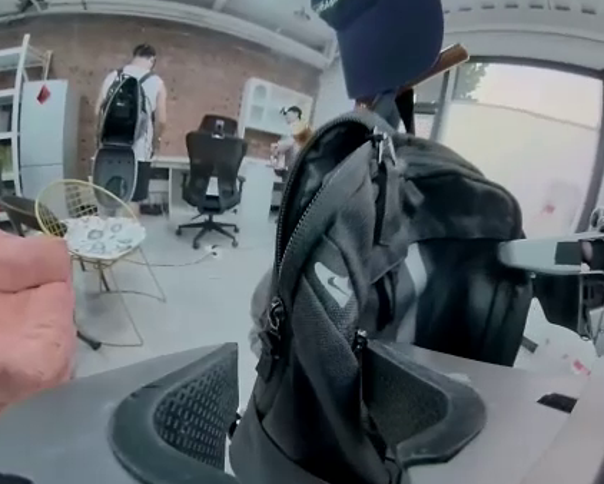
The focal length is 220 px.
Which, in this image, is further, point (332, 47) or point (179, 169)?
point (332, 47)

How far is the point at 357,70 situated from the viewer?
0.177m

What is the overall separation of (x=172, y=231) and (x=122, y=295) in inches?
44.07

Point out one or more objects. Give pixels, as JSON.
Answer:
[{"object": "backpack", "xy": [337, 345]}]

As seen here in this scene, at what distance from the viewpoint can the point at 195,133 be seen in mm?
1528

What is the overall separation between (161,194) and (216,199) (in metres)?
1.343

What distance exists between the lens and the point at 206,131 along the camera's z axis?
61.42 inches

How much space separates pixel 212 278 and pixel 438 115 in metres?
2.908

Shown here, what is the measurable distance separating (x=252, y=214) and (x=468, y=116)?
2.862 m

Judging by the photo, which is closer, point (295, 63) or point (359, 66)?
point (359, 66)

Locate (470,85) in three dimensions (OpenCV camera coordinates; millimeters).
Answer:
(1891, -1743, 1736)

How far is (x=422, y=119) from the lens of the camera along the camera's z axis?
2263 millimetres

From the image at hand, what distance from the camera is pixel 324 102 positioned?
320.6 centimetres

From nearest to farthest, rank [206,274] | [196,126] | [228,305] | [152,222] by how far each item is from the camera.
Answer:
[228,305]
[206,274]
[152,222]
[196,126]

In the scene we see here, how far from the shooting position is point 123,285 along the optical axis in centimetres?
120.3

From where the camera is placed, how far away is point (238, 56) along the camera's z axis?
236.8cm

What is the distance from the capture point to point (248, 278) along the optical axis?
1.662 meters

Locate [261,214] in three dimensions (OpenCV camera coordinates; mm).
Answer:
(-552, -379, 2882)
